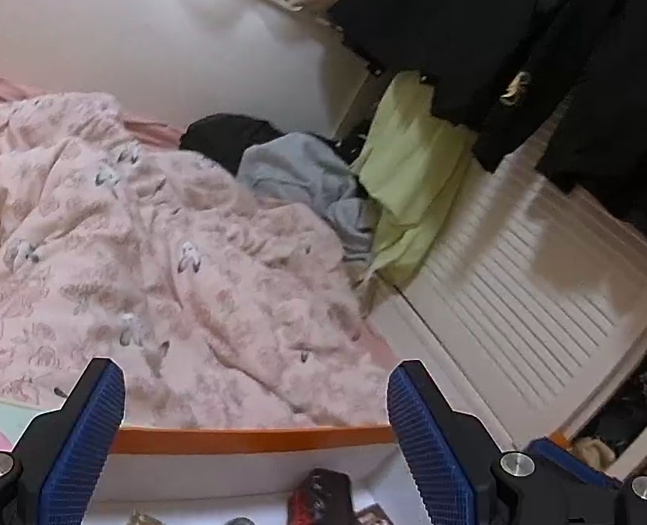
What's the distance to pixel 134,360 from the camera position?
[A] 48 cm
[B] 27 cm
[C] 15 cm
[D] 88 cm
[A]
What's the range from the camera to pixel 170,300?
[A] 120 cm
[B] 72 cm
[B]
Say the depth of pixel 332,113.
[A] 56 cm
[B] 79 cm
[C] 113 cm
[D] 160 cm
[D]
